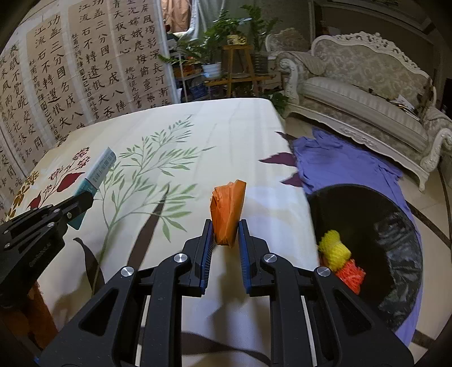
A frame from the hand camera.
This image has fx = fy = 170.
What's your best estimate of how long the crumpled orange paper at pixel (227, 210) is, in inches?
1.8 inches
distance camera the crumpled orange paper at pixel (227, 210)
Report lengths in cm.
12.0 centimeters
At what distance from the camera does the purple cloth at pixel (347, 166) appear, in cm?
106.5 centimeters
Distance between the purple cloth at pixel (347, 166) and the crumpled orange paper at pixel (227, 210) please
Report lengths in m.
1.309 meters
